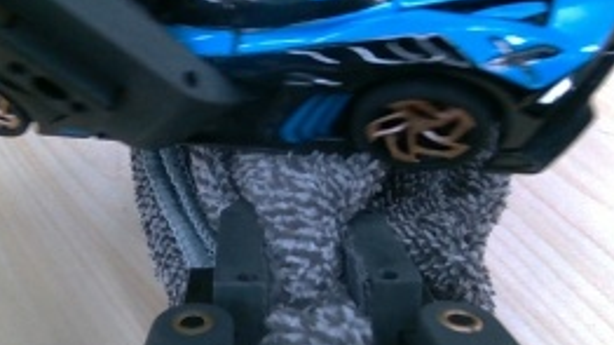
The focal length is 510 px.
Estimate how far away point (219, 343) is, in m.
0.065
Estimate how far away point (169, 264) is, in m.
0.104
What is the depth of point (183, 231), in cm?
9.9
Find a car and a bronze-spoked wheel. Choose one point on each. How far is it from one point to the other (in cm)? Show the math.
Car: pixel (413, 45), depth ~ 7.7 cm
Bronze-spoked wheel: pixel (420, 120), depth ~ 8.4 cm
Offset in the image plane ~ 1.1 cm
Depth offset = 8.4 - 7.7 = 0.7 cm
Distance = sqrt(offset in the image plane**2 + depth offset**2) = sqrt(1.1**2 + 0.7**2) = 1.3 cm
